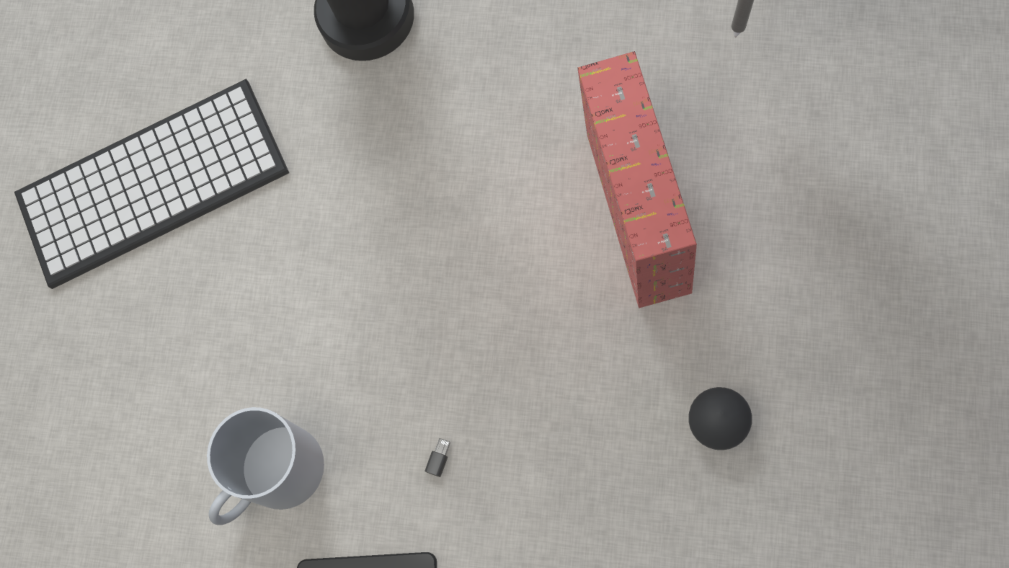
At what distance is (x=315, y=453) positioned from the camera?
1.224m

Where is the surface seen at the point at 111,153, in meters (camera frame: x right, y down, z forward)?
(-0.457, -0.151, 1.375)

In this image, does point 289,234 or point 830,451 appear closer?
point 830,451

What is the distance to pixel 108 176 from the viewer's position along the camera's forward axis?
1.364m

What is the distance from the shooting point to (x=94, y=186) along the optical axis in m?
1.362

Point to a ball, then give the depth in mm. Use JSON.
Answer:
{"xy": [720, 418], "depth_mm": 1153}

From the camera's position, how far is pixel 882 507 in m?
1.170

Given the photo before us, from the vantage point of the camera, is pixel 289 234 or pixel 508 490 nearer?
pixel 508 490

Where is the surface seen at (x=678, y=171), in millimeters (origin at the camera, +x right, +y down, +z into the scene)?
(191, -123, 1297)

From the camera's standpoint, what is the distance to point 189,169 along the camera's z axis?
4.441ft

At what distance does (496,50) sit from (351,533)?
56.6 centimetres

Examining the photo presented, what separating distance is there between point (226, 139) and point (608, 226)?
451 millimetres

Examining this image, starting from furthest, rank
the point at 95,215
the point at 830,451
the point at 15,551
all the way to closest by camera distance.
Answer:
the point at 95,215, the point at 15,551, the point at 830,451

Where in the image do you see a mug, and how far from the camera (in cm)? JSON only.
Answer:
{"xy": [261, 462], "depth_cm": 125.8}

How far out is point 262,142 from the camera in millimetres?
1352

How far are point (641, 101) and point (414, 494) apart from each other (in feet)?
1.525

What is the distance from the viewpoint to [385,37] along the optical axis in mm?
1351

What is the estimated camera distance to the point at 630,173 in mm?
1124

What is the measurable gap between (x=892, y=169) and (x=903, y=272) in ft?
0.379
